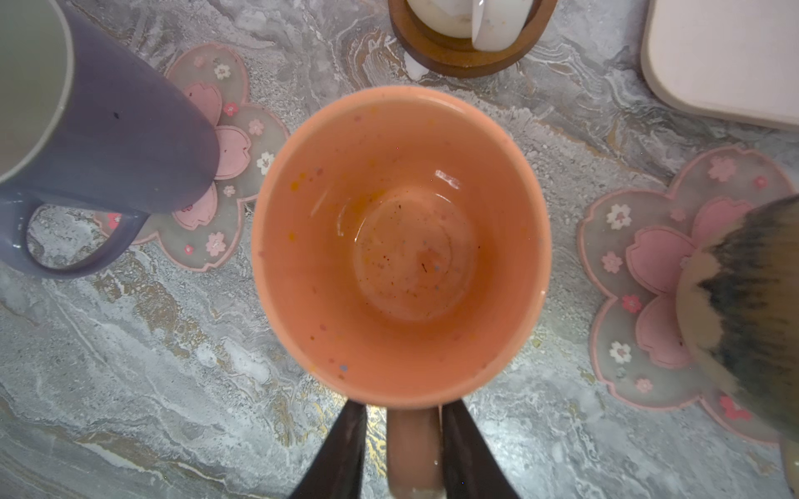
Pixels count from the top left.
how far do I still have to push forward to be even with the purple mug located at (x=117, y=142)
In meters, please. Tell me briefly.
Around 0.078 m forward.
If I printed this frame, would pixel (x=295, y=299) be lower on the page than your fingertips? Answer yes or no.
No.
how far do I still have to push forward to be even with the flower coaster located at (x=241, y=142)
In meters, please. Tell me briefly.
Around 0.149 m forward.
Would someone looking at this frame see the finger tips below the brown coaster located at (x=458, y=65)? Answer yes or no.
Yes.
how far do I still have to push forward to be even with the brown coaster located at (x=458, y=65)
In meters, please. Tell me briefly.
Around 0.144 m forward.
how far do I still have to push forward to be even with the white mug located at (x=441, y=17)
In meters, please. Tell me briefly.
Around 0.134 m forward.
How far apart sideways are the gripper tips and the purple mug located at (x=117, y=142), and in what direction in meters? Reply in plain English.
0.133 m to the left to line up with the purple mug located at (x=117, y=142).
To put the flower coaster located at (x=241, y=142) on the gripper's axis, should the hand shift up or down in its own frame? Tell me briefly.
You'd move up.
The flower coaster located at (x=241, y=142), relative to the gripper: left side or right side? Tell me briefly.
Easy: left.
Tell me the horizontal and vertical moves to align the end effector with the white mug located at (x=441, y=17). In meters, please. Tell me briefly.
Just 0.025 m to the right and 0.123 m up.
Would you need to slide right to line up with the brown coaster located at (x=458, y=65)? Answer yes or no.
yes
